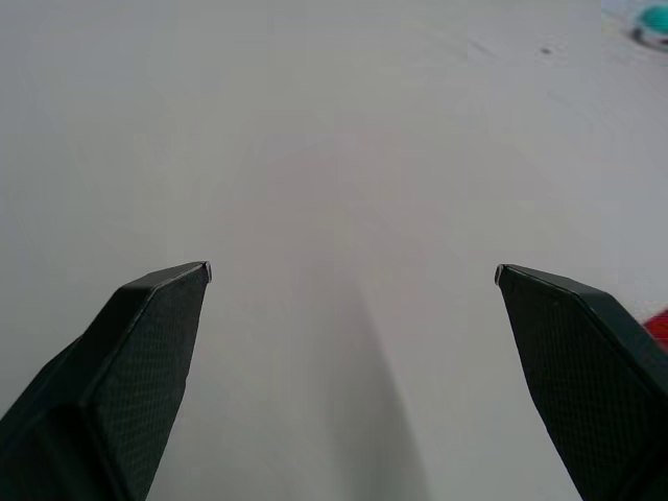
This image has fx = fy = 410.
Query: Give me the depth of the spot at pixel 308,427.
Result: From the lens, the spot at pixel 308,427 is about 11.8 cm away.
Query: What's the camera's distance to the spot at pixel 174,399?
Result: The spot at pixel 174,399 is at a depth of 7.9 cm.
Query: Give the 3D distance separating the spot at pixel 308,427 and the spot at pixel 363,365.
Result: From the spot at pixel 308,427 to the spot at pixel 363,365 it is 2.8 cm.
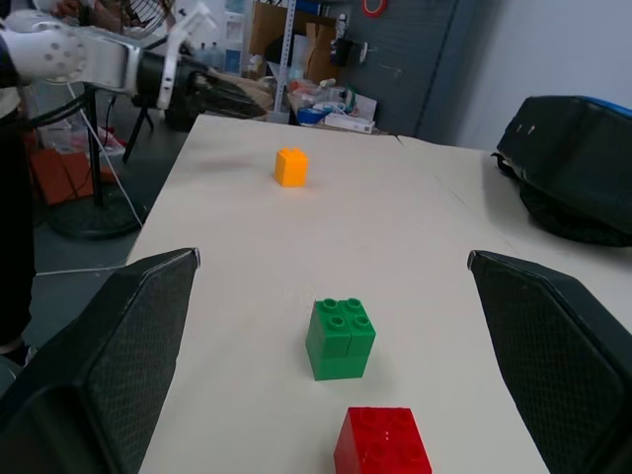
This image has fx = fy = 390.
Query: Give me the depth of the spot at pixel 538,317.
Result: From the lens, the spot at pixel 538,317 is about 7.3 cm away.
Query: What's the camera's distance to the spot at pixel 305,159?
Result: The spot at pixel 305,159 is at a depth of 47.0 cm.
Query: Give the 3D distance separating the spot at pixel 184,309 and the spot at pixel 353,381.
Result: From the spot at pixel 184,309 to the spot at pixel 353,381 it is 17.1 cm.
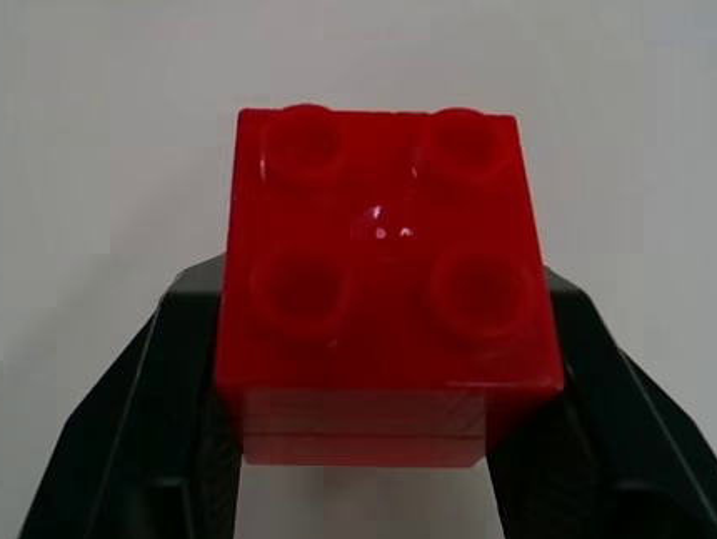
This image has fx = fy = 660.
Query: Give me the depth of the spot at pixel 402,137.
Result: From the lens, the spot at pixel 402,137 is about 7.3 cm away.
Query: What's the camera's distance to the spot at pixel 432,367?
Result: The spot at pixel 432,367 is at a depth of 6.3 cm.
Query: Give the 3D distance separating the spot at pixel 666,418 and the spot at pixel 529,332.
Result: From the spot at pixel 666,418 to the spot at pixel 529,332 it is 1.4 cm.
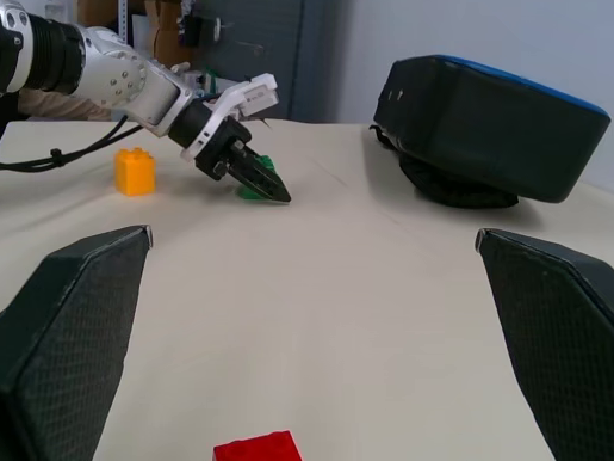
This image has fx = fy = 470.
Query: Give me the depth of the spot at pixel 613,399.
Result: From the lens, the spot at pixel 613,399 is about 6.4 cm away.
Query: What's the camera's distance to the spot at pixel 217,137?
Result: The spot at pixel 217,137 is at a depth of 44.4 cm.
Query: Give the 3D distance separating the spot at pixel 217,137 and the spot at pixel 228,446.
Result: From the spot at pixel 217,137 to the spot at pixel 228,446 it is 32.1 cm.
